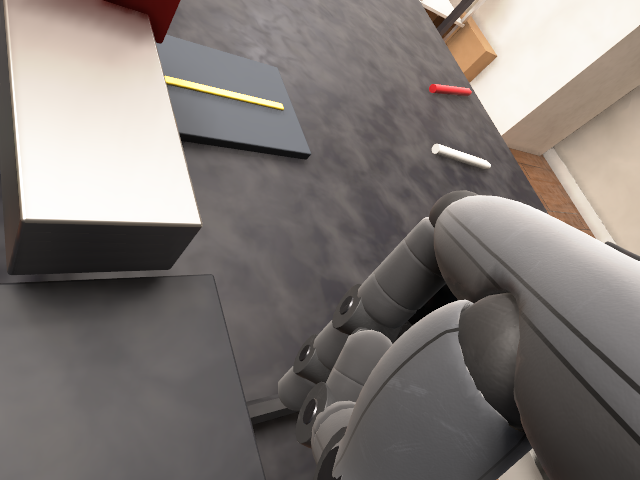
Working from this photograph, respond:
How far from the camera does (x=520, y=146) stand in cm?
328.0

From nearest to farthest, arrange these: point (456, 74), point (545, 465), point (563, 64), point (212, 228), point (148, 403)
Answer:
point (545, 465), point (148, 403), point (212, 228), point (456, 74), point (563, 64)

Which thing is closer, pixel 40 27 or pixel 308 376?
pixel 308 376

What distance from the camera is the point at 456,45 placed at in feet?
10.321

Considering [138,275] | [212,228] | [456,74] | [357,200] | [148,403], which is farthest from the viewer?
[456,74]

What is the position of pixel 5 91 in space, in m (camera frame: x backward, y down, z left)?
(-0.229, -0.073, 0.155)

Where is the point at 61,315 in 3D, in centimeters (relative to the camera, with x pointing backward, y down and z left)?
(-23.0, 3.7, 12.8)

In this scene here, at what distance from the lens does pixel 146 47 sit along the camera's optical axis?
28.3cm

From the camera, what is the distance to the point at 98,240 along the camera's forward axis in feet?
0.716

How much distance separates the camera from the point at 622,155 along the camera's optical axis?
319.4 cm

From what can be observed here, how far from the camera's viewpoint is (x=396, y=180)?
63.9cm

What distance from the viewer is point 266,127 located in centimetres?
51.4

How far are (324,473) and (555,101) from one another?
10.697 feet

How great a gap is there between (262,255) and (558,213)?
3.174 meters

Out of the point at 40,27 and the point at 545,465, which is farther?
the point at 40,27

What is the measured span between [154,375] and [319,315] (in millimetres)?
211

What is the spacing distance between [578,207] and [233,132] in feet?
11.541

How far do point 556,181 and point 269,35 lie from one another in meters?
3.353

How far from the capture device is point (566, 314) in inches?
2.76

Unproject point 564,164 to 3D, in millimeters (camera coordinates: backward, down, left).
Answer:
(-3476, -564, -1826)

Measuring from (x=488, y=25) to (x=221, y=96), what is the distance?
124.86 inches

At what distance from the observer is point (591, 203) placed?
10.962 ft

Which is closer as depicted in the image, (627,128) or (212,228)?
(212,228)
